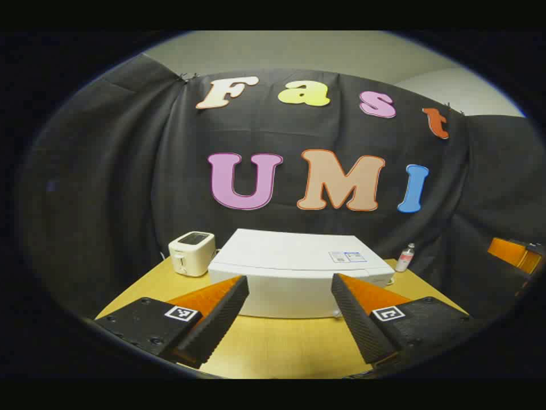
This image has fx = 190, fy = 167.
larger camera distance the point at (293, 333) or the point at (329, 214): point at (329, 214)
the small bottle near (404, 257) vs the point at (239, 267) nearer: point at (239, 267)
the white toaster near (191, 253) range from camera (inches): 22
